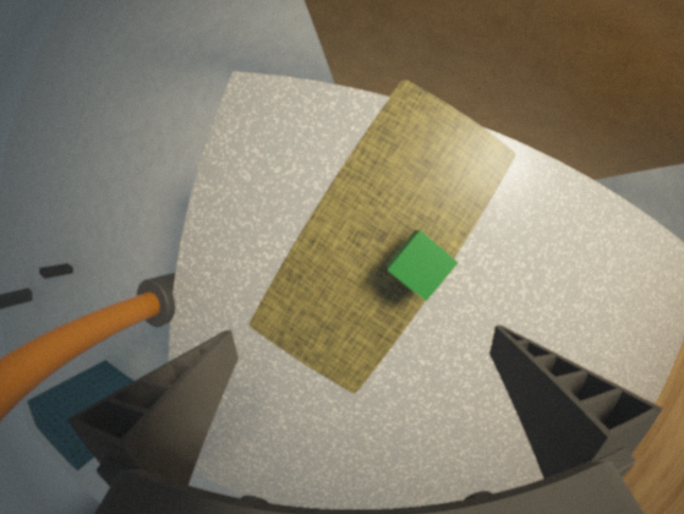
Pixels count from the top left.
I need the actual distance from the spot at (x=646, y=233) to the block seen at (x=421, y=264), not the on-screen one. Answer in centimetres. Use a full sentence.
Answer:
The straight-line distance between the spot at (x=646, y=233) and the block seen at (x=421, y=264) is 47.4 centimetres.
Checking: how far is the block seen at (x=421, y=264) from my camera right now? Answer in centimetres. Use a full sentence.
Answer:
In this image, the depth of the block seen at (x=421, y=264) is roughly 34.2 centimetres.
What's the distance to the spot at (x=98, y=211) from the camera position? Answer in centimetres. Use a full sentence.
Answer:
Looking through the camera, the spot at (x=98, y=211) is about 141.7 centimetres away.
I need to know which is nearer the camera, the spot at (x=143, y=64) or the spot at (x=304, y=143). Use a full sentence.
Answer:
Between the spot at (x=143, y=64) and the spot at (x=304, y=143), the one closer to the camera is the spot at (x=304, y=143).
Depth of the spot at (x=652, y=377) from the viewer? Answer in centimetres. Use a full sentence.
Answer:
Measured from the camera, the spot at (x=652, y=377) is 34.9 centimetres away.
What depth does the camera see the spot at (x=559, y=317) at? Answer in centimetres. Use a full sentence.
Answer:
The spot at (x=559, y=317) lies at roughly 37.9 centimetres from the camera.
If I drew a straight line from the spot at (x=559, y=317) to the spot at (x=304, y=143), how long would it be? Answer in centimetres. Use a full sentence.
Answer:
As the crow flies, the spot at (x=559, y=317) to the spot at (x=304, y=143) is 48.8 centimetres.
